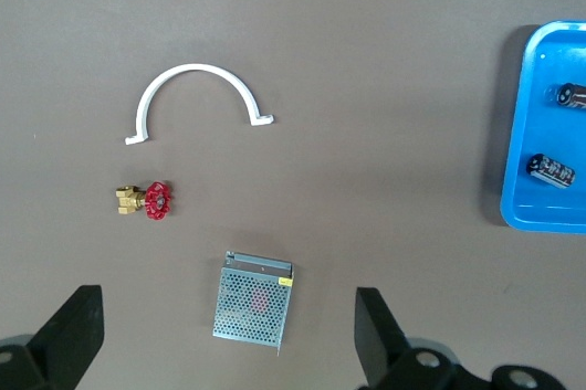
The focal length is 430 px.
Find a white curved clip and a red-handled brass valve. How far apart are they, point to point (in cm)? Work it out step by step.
White curved clip: pixel (258, 119), depth: about 55.6 cm
Red-handled brass valve: pixel (155, 199), depth: about 57.1 cm
Difference across the image: about 17.3 cm
Depth difference = 57.1 - 55.6 = 1.5 cm
Distance = sqrt(difference across the image^2 + depth difference^2) = sqrt(17.3^2 + 1.5^2) = 17.4 cm
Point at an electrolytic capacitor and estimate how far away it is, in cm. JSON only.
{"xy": [543, 167], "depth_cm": 53.7}
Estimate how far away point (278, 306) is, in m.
0.596
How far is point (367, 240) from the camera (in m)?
0.602
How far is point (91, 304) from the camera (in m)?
0.141
